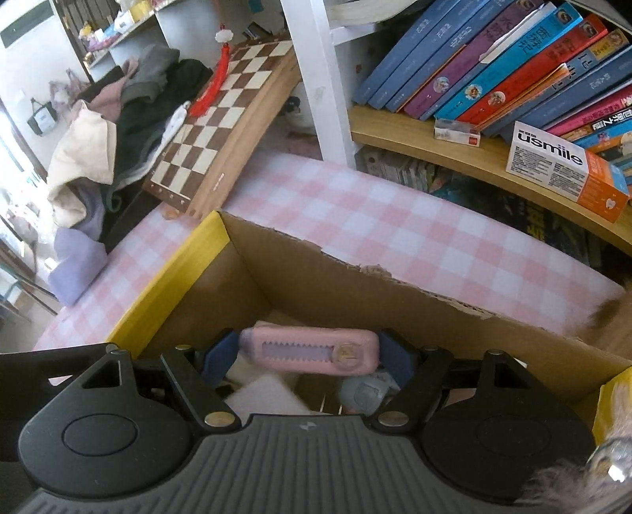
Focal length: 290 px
How much deeper does point 356,199 sit in the image than point 469,405 in inches?
Answer: 10.1
Calculate the distance from point 498,325 to point 432,40. (in inches)
Answer: 12.0
distance camera point 498,325
(in inches)
Answer: 3.8
Which is further off, point 355,47 or point 298,11?
Answer: point 355,47
